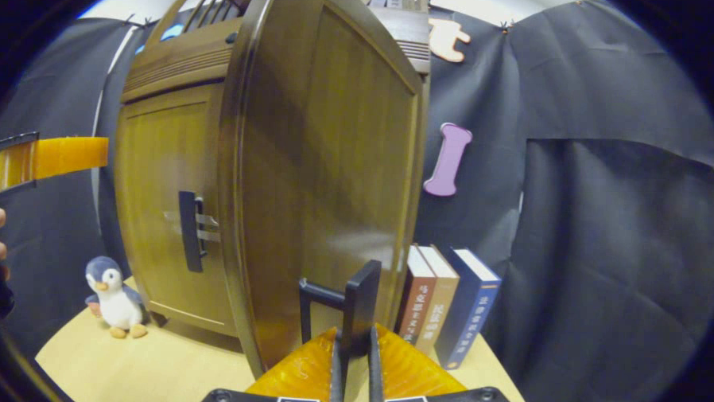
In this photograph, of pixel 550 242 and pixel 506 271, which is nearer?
pixel 550 242

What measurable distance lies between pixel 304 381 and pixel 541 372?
99.5 centimetres

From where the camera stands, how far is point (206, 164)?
33.4 centimetres

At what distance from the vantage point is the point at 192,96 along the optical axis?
1.018 feet

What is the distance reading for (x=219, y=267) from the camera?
373 millimetres

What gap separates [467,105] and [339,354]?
1061 millimetres

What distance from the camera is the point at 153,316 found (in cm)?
43.7

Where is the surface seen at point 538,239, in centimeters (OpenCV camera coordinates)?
(68.1, 13.8, 76.6)

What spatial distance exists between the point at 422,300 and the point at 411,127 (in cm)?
32.7

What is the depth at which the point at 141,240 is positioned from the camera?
36.7cm

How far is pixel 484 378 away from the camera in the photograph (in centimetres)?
38.6

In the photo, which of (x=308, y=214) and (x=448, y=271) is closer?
(x=308, y=214)

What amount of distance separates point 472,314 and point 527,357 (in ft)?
2.152

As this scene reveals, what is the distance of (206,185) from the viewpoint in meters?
0.341

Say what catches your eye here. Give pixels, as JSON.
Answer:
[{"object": "light wooden table", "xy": [161, 379]}, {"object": "plush penguin", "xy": [111, 295]}]

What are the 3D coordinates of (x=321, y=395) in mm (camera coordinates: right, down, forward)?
(-13, 79, 66)

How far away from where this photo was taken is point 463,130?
92.0cm

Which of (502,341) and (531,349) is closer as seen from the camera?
(531,349)
